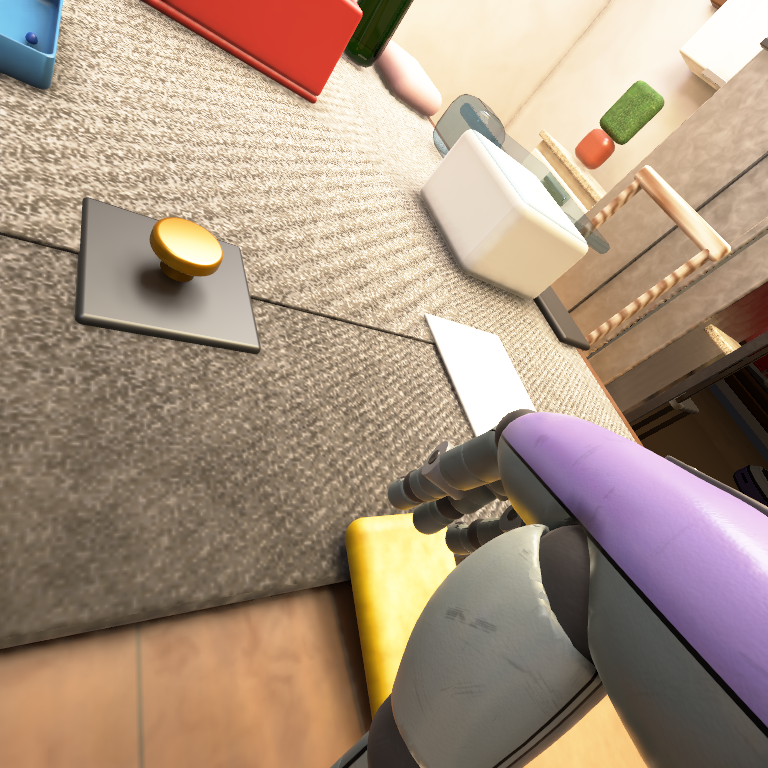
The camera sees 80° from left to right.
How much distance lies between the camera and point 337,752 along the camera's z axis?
279mm

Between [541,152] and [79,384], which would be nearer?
[79,384]

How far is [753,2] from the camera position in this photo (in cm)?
247.1

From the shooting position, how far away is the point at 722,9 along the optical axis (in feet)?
8.468

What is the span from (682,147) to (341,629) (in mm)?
2742

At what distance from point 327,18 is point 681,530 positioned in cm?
94.3

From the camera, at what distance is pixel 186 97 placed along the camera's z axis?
59.0 cm

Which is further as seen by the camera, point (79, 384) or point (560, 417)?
point (79, 384)

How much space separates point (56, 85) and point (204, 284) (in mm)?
263

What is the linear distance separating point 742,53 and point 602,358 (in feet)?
6.067

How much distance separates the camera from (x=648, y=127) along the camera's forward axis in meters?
3.040

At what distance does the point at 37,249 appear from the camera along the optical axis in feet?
1.100

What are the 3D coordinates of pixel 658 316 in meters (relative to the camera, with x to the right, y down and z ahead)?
(1.327, -0.326, 2.208)

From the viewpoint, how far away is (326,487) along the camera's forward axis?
0.369m

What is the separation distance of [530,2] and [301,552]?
4.164 meters

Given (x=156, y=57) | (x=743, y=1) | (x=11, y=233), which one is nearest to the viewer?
(x=11, y=233)

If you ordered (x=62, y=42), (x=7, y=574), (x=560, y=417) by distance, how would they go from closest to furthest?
(x=560, y=417) < (x=7, y=574) < (x=62, y=42)

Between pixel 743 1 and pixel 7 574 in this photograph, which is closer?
pixel 7 574

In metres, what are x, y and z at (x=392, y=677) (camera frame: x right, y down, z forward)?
(0.005, 0.188, 0.293)

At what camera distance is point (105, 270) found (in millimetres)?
352

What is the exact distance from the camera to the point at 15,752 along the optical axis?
20.3 cm

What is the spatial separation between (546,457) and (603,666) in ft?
0.137

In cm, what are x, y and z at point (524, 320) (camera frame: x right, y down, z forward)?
(27.5, -12.4, 89.2)
